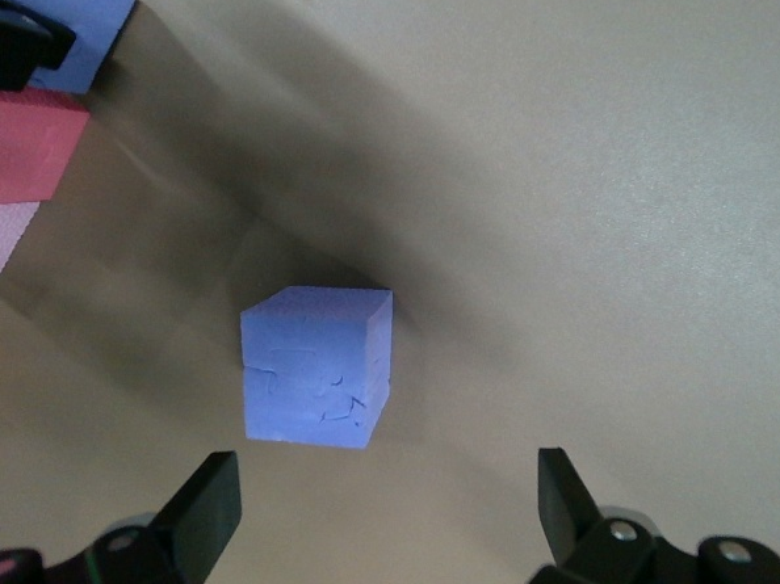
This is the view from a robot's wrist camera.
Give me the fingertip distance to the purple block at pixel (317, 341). 0.077 m.
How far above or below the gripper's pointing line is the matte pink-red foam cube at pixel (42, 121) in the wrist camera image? Up by 0.124 m.
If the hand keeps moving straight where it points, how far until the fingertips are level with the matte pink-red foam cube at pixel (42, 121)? 0.108 m.
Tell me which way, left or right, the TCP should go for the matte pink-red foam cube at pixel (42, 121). Left.
